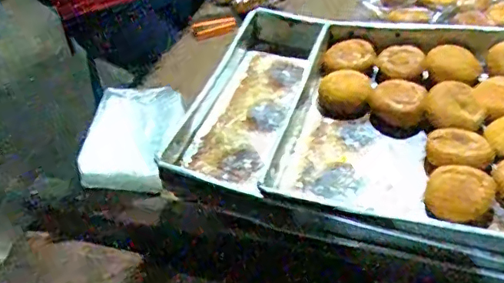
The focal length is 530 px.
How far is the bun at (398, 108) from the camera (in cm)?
80.1
